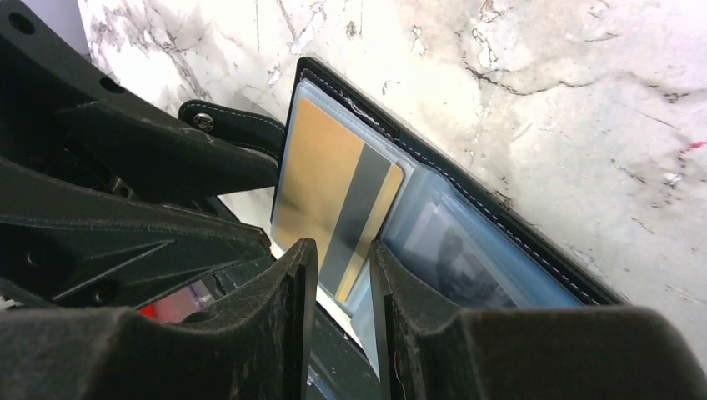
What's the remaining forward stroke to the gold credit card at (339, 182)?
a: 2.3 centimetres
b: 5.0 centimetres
a
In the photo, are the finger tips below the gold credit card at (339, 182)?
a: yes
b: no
a
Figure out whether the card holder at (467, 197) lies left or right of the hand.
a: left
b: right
b
